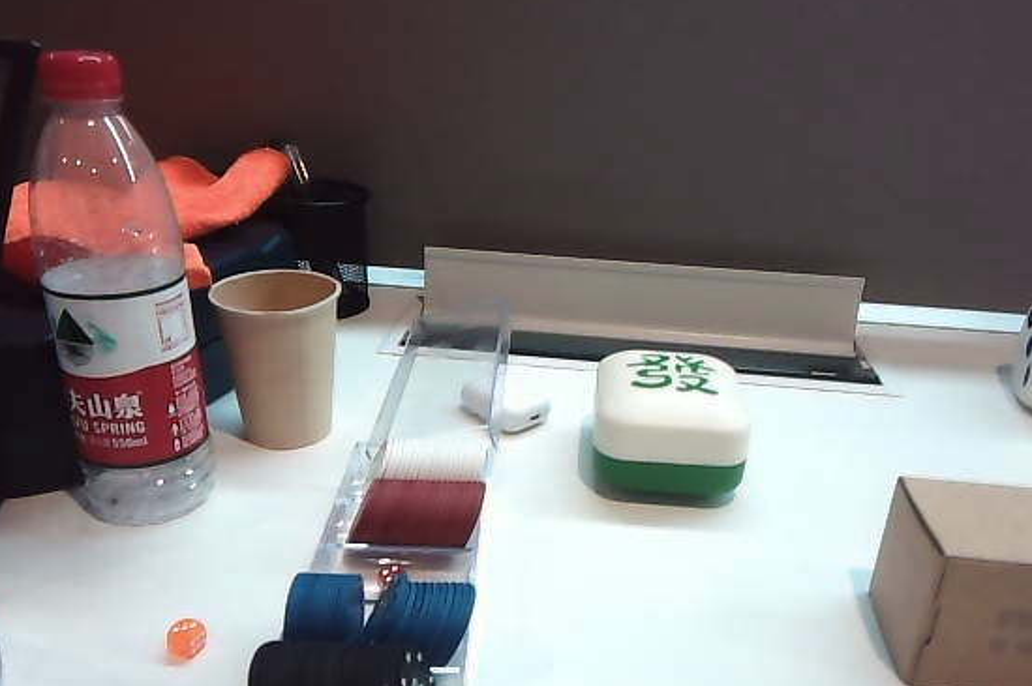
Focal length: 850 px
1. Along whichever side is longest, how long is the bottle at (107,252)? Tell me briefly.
Around 228 mm, longest side.
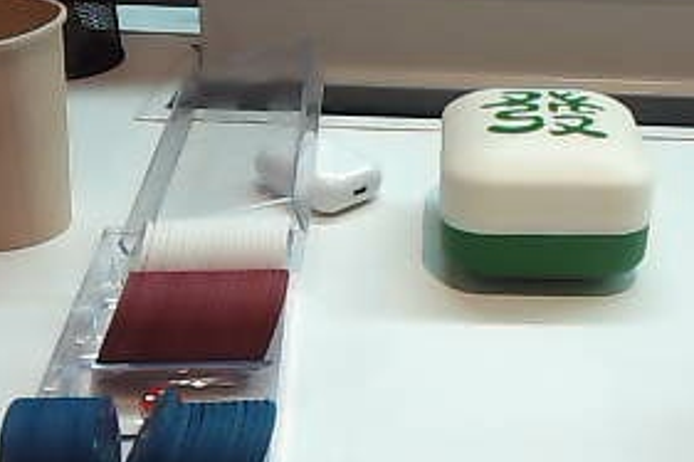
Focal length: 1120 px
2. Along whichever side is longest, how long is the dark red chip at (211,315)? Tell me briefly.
Around 55 mm, longest side.
